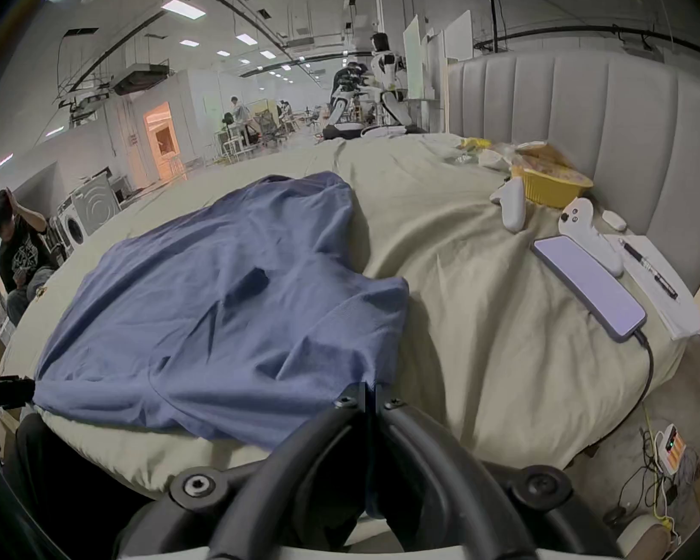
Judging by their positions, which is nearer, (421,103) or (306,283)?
(306,283)

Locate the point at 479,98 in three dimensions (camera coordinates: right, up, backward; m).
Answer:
(0.438, 0.644, -0.613)

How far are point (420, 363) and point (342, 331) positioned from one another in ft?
0.206

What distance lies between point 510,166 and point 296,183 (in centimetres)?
39.6

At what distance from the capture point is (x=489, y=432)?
0.367 ft

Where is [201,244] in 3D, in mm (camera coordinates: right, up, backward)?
(-232, 55, -334)

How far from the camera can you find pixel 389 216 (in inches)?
12.77

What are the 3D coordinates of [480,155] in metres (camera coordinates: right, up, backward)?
(0.325, 0.320, -0.503)

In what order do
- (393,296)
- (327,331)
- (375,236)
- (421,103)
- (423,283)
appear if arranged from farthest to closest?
(421,103) > (375,236) > (423,283) > (393,296) > (327,331)

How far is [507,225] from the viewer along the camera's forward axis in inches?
10.88

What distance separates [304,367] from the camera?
5.47 inches

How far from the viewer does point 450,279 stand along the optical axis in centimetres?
21.7

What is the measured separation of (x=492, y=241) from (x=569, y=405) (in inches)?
8.04

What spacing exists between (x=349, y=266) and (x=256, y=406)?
0.524 ft

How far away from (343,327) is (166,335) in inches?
7.10

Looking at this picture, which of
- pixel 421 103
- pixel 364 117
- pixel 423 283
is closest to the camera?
pixel 423 283

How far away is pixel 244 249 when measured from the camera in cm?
27.6

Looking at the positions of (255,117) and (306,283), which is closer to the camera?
(306,283)

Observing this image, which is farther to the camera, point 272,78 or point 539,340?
point 272,78

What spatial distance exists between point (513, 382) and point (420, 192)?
0.337m

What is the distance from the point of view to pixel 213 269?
25.8 centimetres

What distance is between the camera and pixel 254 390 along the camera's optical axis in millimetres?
128

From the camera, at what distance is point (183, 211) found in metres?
0.508
